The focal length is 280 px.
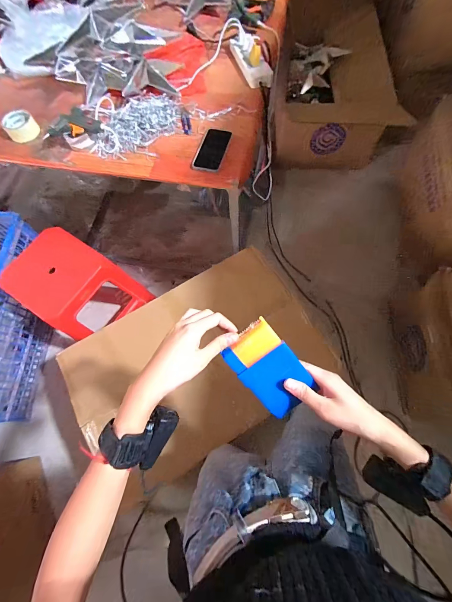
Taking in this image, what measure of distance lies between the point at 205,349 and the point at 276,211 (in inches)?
74.20

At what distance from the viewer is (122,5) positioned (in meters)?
1.021

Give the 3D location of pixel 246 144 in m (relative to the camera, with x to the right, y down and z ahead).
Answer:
(0.060, -0.449, 0.799)

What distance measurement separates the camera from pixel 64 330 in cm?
104.5

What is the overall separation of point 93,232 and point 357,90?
6.069 ft

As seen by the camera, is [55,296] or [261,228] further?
[261,228]

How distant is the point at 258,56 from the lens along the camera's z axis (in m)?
0.874

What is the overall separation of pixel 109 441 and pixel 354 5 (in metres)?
2.329

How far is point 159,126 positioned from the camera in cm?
83.9

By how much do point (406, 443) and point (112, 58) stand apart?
120.2 cm

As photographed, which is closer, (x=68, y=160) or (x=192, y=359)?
(x=192, y=359)

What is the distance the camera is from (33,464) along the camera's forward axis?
120.8 cm

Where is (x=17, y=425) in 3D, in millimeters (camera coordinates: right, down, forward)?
(-995, 593, 1334)

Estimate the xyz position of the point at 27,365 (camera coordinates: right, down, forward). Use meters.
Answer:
(-0.947, 0.306, 1.333)

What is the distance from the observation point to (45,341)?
1434mm

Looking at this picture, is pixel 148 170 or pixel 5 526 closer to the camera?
pixel 148 170

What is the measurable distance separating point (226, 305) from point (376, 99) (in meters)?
1.746

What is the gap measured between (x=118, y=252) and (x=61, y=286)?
583 mm

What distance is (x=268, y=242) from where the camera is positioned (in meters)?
1.598

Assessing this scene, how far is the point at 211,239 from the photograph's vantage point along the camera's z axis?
4.822 ft

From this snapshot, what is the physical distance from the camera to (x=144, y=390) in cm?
31.0

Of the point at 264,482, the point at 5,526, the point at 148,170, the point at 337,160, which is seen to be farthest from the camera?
the point at 337,160

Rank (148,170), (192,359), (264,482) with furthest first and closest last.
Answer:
1. (148,170)
2. (264,482)
3. (192,359)
